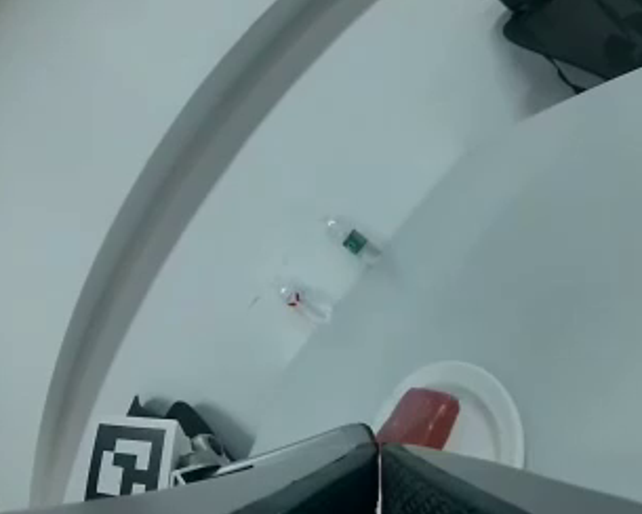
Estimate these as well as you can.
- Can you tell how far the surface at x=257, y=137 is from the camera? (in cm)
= 101.4
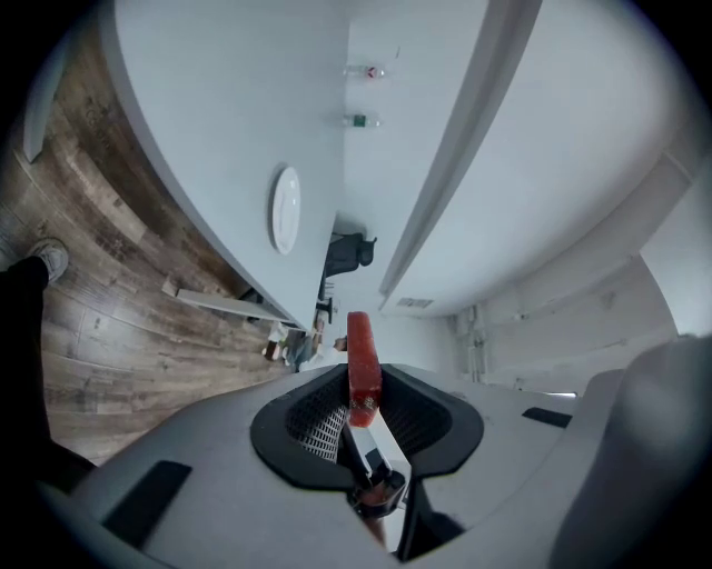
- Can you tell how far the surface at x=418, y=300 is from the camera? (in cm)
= 255.6
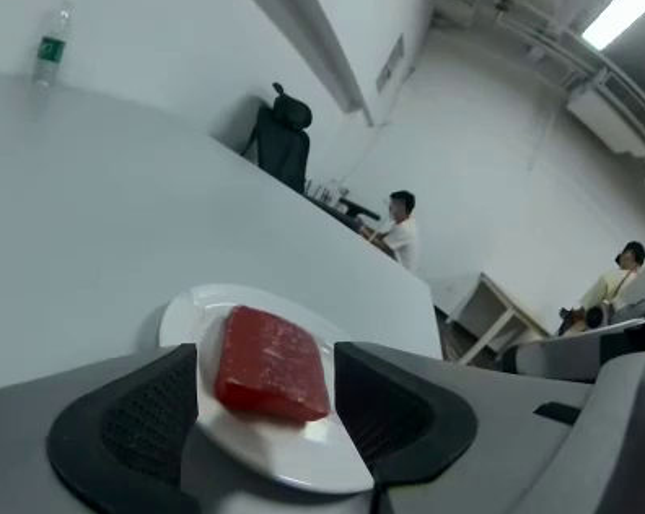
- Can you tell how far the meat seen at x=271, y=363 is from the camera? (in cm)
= 12.9
